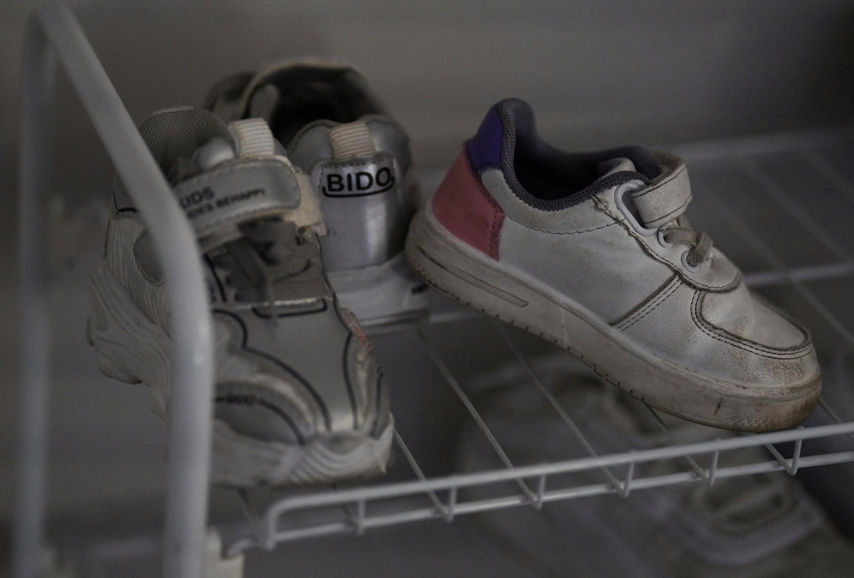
What distance separates the rubber sole at pixel (597, 338) from the camera?
Maybe 0.605m.
Which sits closer to the camera, the spot at pixel (616, 130) or the silver and white sneaker at pixel (611, 273), in this frame?
The nearer one is the silver and white sneaker at pixel (611, 273).
Find out if the pink heel panel at pixel (468, 208) is farther than 0.3m from the camera
yes
Give me the range from the camera to the spot at pixel (291, 26).
I'd say 0.734m.
Find the distance between the spot at pixel (741, 485) and the camera.
It's roughly 0.818m from the lens.
How far does the spot at pixel (483, 56) lie from the point of view of this shot?
The camera is 0.773m from the spot at pixel (483, 56).
